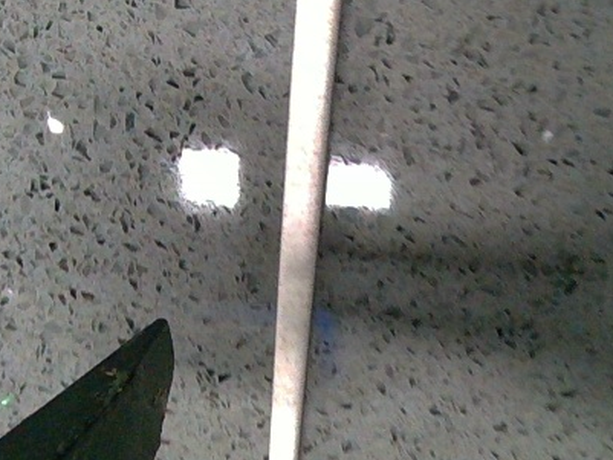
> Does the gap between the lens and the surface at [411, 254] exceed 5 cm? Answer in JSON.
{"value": true}
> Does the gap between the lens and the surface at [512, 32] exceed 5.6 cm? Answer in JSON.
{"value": true}
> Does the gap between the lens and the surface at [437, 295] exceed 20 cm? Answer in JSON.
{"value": false}
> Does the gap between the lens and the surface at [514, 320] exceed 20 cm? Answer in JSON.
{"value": false}
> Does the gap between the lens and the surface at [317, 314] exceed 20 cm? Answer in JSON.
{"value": false}
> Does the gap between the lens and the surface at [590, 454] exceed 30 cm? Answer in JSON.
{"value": false}
